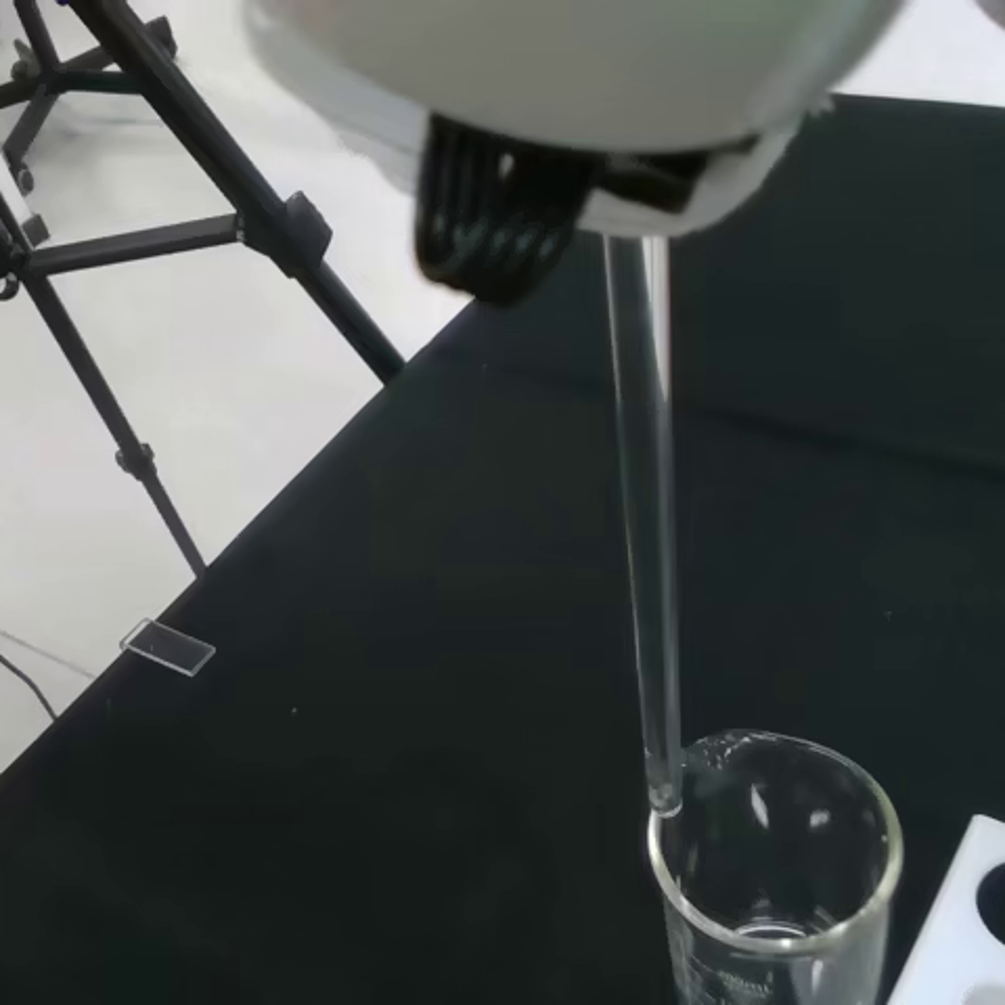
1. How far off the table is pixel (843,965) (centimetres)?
about 7.7 cm
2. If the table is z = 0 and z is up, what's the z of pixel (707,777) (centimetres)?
about 8.8 cm
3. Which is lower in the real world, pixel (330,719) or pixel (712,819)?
pixel (330,719)
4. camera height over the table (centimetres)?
about 41.2 cm
